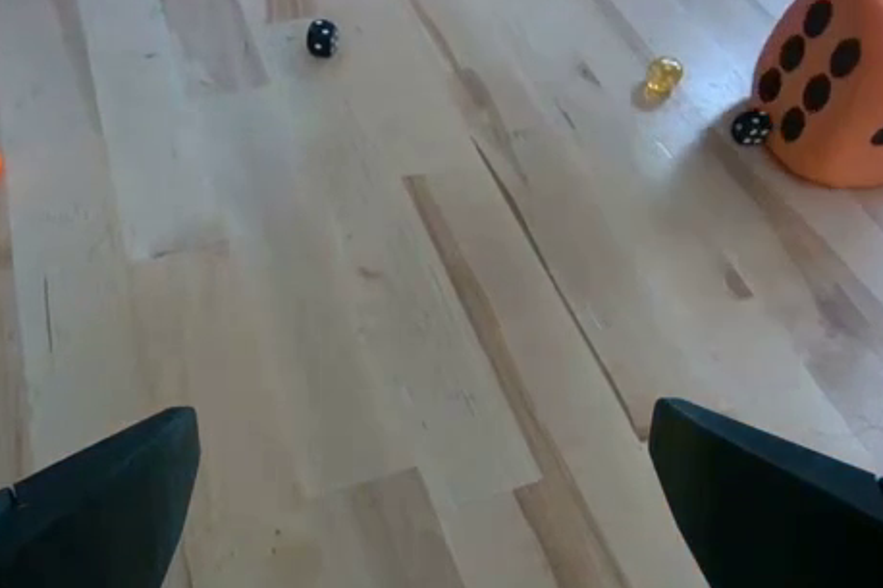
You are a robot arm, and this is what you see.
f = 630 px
From the camera's view, which way, left or right, would the small black die at (754, 124) need to slide to meet the gripper?
left
To close the horizontal gap between the orange-red die at (878, 66) and the gripper by moving only the orange-red die at (878, 66), should it be shifted left or right?
left
Of the two upright gridlines in a rule-of-thirds overlay, which one, left or right, is closer to the orange-red die at (878, 66)?
right
Which direction in the picture, left or right, would the small black die at (754, 124) travel if it were pushed directly toward the gripper?
left
